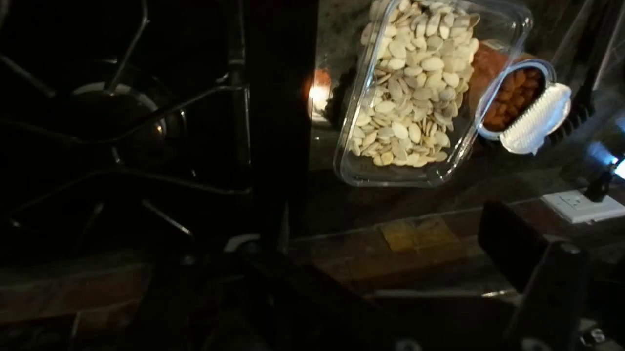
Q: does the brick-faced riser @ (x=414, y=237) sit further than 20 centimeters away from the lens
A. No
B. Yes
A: B
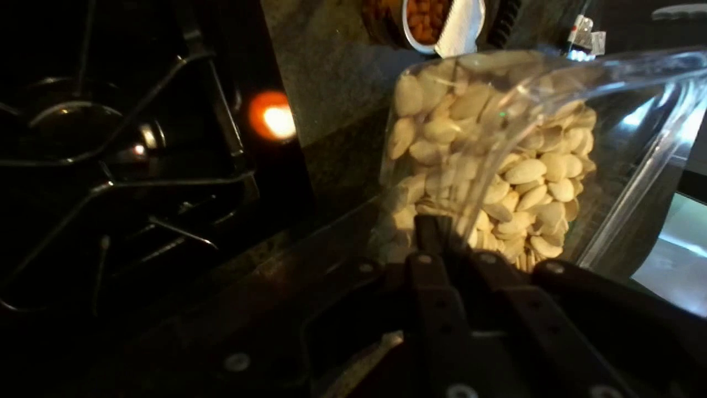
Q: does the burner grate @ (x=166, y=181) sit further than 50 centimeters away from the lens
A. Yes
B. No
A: B
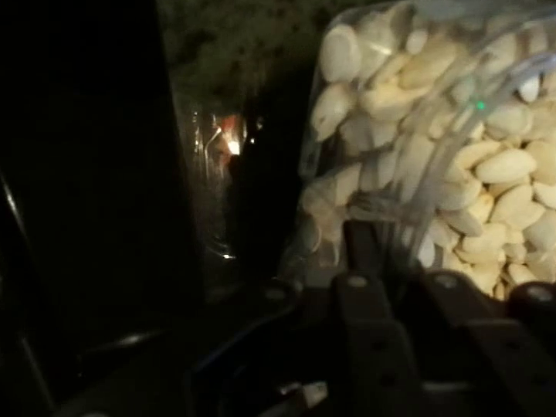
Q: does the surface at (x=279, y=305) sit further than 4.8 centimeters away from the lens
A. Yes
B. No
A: A
